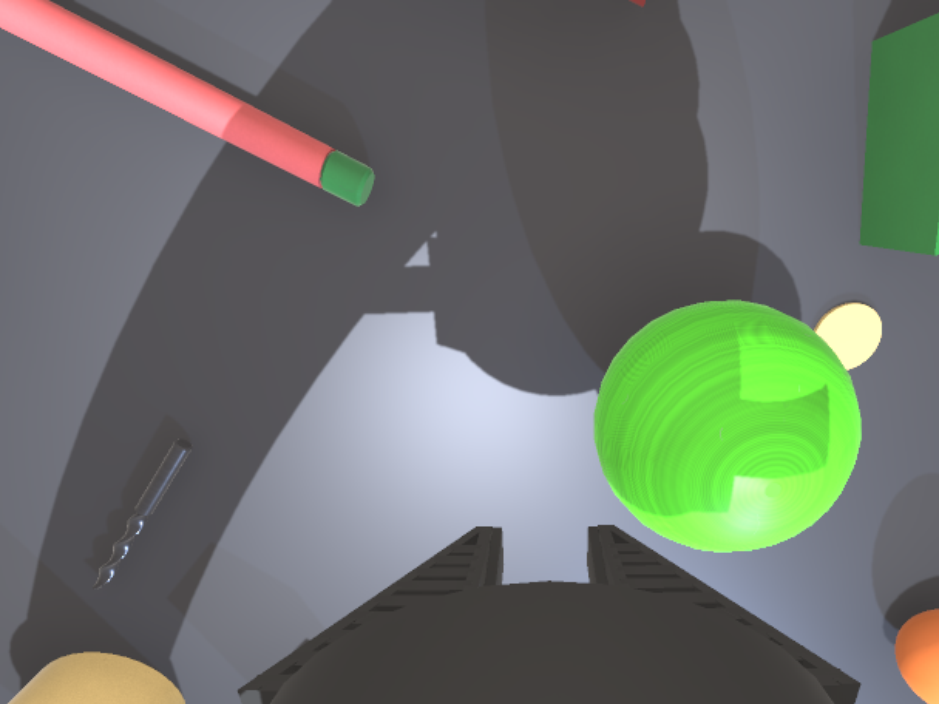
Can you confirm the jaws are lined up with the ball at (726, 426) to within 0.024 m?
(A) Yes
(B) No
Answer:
(B) No
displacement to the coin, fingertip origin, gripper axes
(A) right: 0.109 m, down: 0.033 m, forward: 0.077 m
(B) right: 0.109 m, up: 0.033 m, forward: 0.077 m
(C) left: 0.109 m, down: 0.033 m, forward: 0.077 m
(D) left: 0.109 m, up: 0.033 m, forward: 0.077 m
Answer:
(B) right: 0.109 m, up: 0.033 m, forward: 0.077 m
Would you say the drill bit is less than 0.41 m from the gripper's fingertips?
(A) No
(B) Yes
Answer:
(B) Yes
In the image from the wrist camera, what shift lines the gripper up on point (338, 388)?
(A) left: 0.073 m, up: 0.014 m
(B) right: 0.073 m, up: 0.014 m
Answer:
(A) left: 0.073 m, up: 0.014 m
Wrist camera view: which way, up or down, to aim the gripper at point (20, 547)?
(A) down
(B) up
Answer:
(A) down
